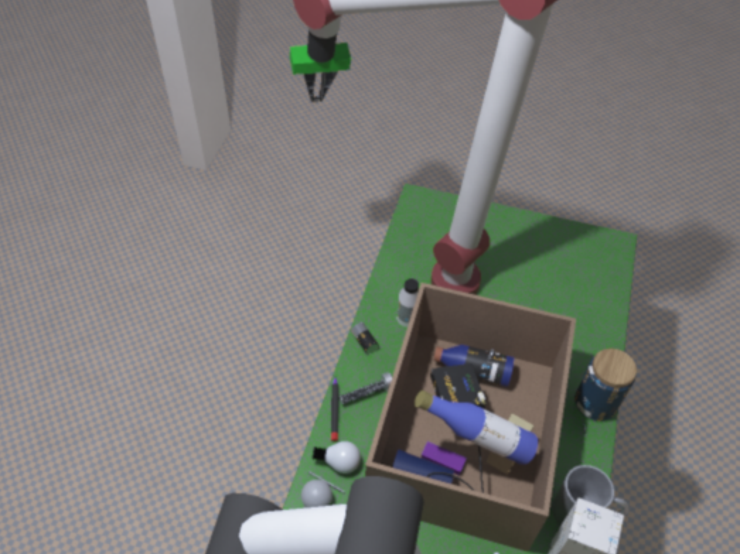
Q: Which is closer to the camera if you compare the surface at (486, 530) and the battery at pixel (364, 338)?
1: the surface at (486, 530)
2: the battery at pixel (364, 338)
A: 1
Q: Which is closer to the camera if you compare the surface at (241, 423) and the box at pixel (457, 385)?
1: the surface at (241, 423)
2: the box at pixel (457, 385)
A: 2
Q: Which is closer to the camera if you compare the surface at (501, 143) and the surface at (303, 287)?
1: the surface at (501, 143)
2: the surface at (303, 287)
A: 1
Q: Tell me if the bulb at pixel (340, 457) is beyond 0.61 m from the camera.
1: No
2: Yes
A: 2
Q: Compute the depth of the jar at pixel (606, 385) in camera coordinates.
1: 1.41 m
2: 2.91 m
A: 1
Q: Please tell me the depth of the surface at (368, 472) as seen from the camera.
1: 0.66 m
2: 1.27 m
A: 2
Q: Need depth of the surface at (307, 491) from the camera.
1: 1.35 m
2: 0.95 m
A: 1
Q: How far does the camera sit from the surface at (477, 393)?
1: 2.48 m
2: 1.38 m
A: 2
